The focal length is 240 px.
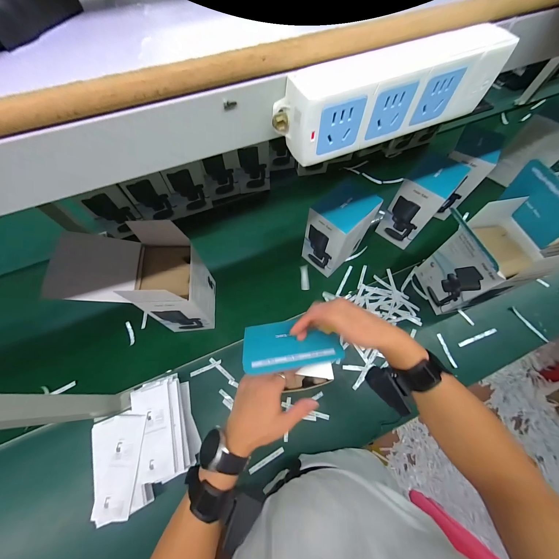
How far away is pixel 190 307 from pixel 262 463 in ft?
1.287

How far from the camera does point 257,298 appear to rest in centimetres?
83.5

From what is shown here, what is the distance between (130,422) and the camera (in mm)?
537

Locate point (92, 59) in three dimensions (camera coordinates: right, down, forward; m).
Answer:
(-0.129, -0.153, 0.164)

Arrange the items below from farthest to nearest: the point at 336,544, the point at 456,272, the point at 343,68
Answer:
the point at 456,272
the point at 336,544
the point at 343,68

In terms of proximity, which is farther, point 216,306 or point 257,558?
point 216,306

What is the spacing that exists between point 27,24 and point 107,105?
7.3cm

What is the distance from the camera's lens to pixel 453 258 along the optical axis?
1.946 feet

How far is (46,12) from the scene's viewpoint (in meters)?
0.143

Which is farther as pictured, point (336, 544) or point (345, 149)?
point (336, 544)

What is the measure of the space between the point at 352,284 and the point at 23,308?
946 millimetres

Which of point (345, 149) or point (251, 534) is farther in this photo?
point (251, 534)

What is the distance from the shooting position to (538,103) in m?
1.065

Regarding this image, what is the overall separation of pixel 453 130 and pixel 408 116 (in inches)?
43.16

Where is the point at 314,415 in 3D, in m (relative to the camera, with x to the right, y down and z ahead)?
(0.088, 0.338, 0.590)

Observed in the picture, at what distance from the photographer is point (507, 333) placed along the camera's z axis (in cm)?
66.2

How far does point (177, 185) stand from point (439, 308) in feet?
2.817

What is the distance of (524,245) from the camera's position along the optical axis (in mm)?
527

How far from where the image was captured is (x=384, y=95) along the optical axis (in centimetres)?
16.1

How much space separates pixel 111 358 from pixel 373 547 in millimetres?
954

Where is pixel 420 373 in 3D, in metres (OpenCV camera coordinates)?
(0.183, 0.122, 0.308)

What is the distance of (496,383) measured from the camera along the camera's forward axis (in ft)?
4.199

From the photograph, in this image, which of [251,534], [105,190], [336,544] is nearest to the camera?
[336,544]
